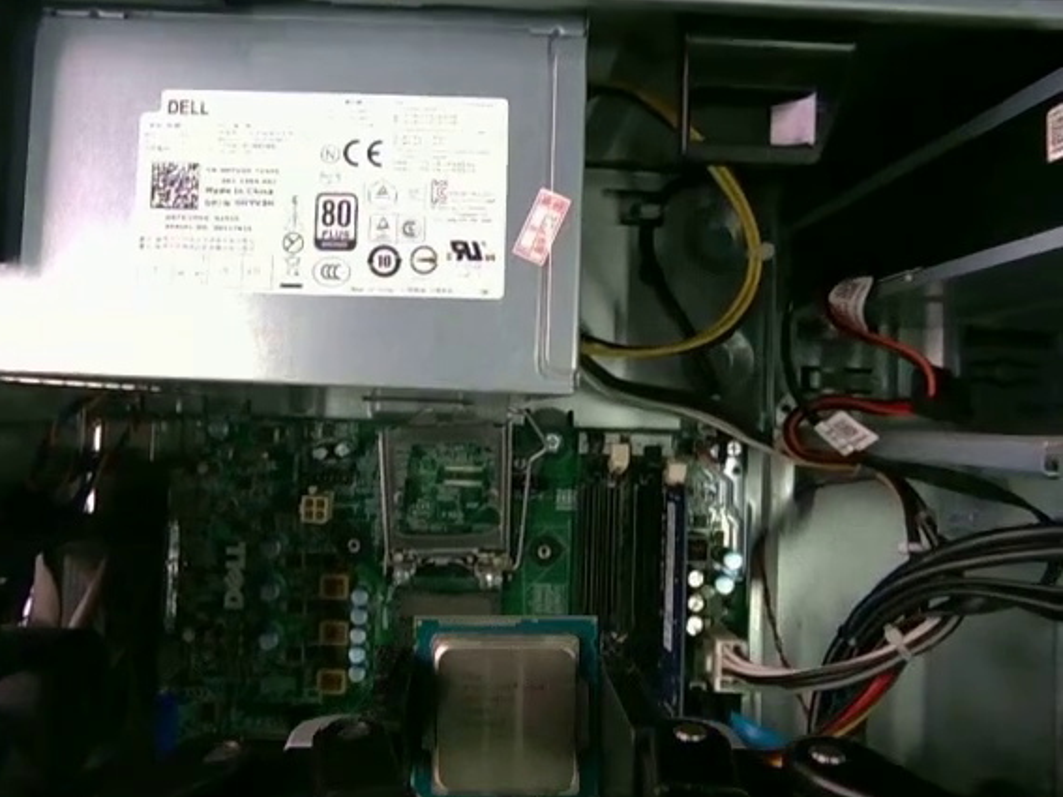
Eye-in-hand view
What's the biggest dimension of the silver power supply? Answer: Estimated 0.116 m.
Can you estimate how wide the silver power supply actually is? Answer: roughly 0.078 m
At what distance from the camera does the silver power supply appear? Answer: Depth: 0.155 m.
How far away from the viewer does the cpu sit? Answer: 0.149 m or so.
